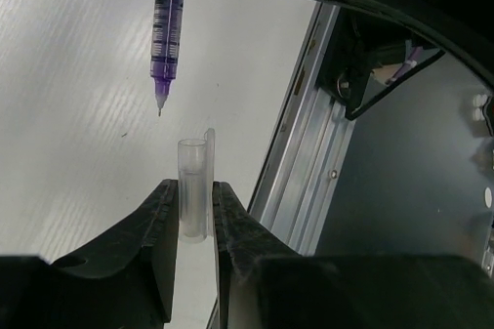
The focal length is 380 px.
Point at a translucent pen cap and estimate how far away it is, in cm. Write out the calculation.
Location: (192, 199)
Edges: (196, 139), (196, 241)
Apparent span = 241 - 139 = 102 px
True span ~ 4.1 cm
Distance from the camera = focal length * true span / apparent span = 380 * 4.1 / 102 = 15.3 cm
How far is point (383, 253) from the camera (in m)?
0.493
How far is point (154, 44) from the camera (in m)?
0.130
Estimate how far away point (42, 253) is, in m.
0.267
